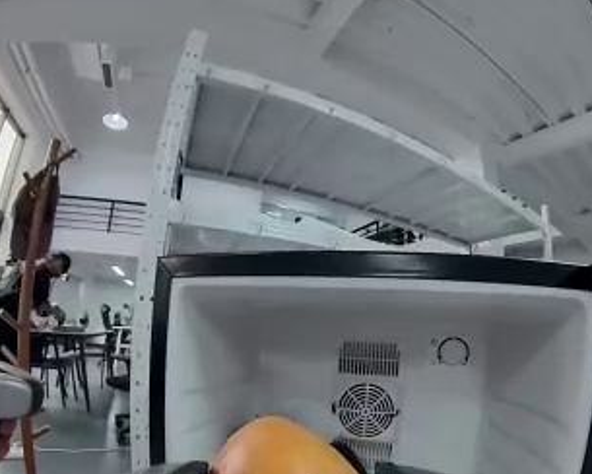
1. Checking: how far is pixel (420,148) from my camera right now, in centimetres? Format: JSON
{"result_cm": 107.1}
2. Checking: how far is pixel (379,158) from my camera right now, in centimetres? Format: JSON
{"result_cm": 115.3}
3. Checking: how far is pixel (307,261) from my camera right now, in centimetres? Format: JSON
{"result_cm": 24.0}
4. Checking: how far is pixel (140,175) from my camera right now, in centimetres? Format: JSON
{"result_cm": 625.1}
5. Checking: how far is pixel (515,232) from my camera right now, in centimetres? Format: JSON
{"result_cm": 162.8}
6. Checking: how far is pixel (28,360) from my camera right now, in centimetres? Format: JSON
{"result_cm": 60.6}
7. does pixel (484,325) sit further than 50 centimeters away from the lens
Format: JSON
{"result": false}
